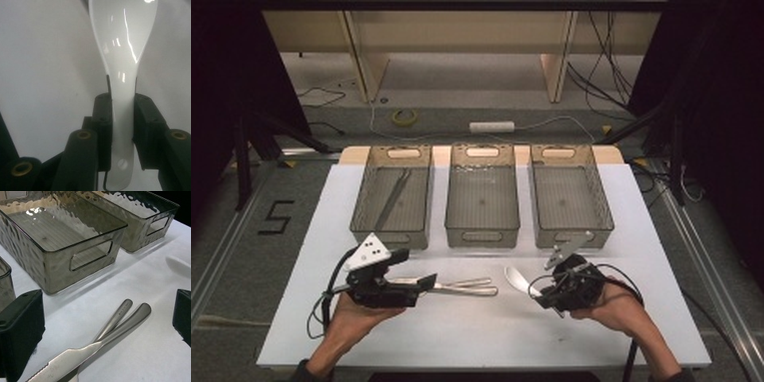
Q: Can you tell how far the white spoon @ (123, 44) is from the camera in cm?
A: 8.5
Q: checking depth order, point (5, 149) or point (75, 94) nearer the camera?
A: point (75, 94)
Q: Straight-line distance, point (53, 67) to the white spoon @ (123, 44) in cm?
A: 11.1
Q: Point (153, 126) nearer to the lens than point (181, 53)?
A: Yes.
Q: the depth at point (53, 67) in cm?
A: 18.1
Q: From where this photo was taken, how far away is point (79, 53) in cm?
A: 17.8
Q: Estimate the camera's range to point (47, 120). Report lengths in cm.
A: 17.0
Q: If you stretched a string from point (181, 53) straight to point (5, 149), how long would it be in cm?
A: 24.5
